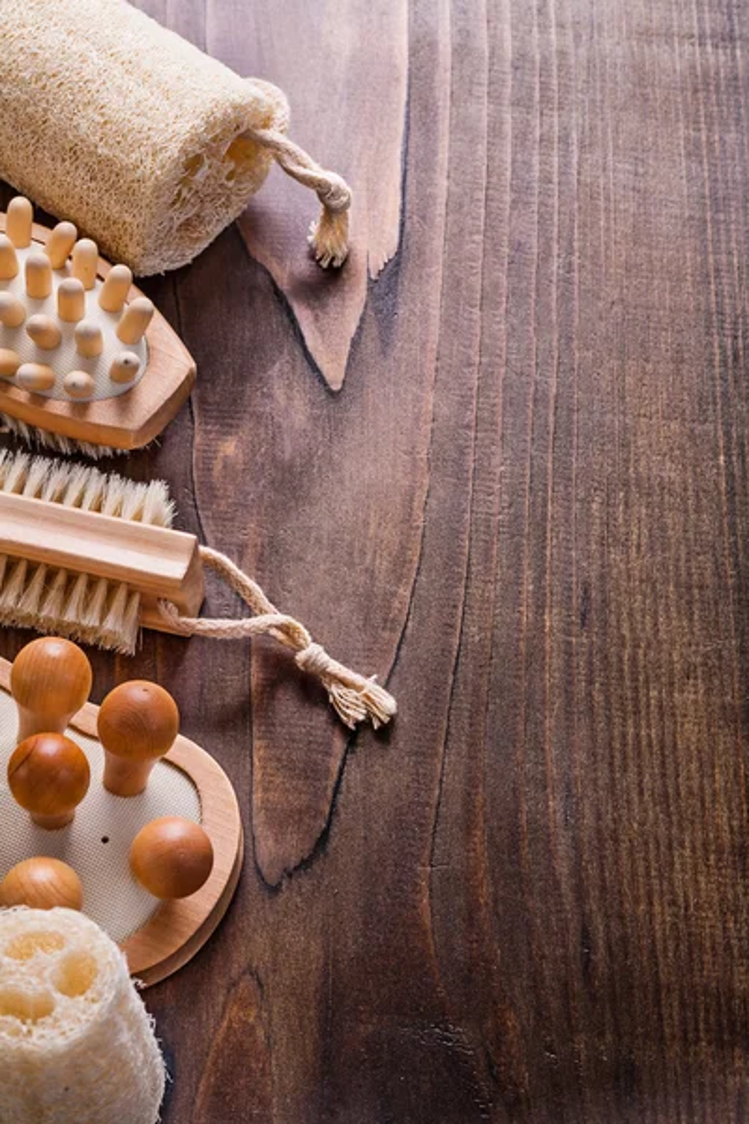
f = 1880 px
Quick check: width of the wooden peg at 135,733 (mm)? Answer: 23 mm
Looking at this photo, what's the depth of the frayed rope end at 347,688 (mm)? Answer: 629 mm
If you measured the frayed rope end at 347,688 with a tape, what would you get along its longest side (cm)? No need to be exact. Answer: 4 cm
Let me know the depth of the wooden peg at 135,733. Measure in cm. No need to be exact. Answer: 56 cm
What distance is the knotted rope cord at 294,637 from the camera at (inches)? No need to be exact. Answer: 25 in
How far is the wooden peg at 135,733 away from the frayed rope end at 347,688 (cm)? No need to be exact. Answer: 9 cm
